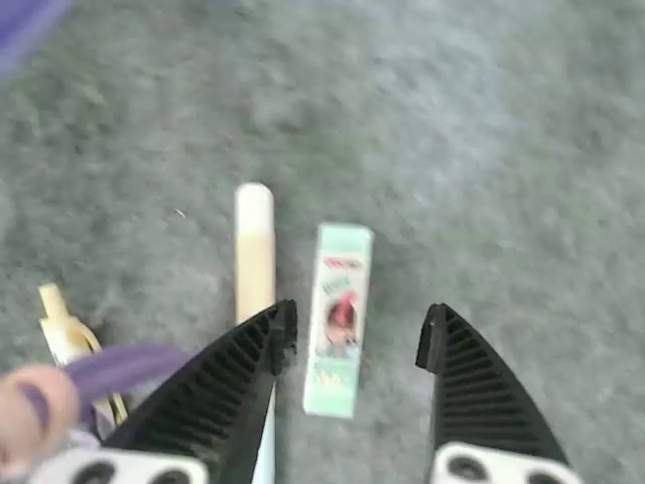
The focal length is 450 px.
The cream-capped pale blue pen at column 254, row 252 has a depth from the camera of 0.151 m.
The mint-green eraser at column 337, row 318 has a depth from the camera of 0.146 m.
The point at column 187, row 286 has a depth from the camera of 0.158 m.
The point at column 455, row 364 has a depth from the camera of 0.104 m.
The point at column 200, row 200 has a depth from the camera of 0.157 m.
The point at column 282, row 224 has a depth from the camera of 0.157 m.
